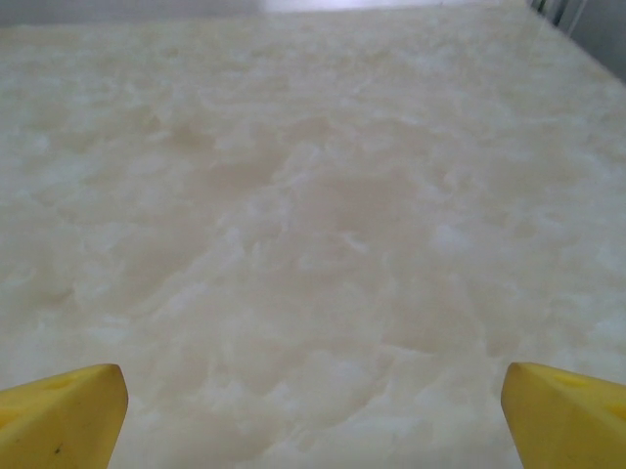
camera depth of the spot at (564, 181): 23.0 cm
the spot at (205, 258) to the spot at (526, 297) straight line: 15.6 cm
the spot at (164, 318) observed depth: 17.4 cm
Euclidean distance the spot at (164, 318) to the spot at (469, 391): 13.4 cm
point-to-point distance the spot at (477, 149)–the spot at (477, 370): 15.1 cm
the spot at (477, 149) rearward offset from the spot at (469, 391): 9.9 cm
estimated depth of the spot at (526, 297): 17.8 cm
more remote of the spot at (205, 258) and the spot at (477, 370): the spot at (205, 258)
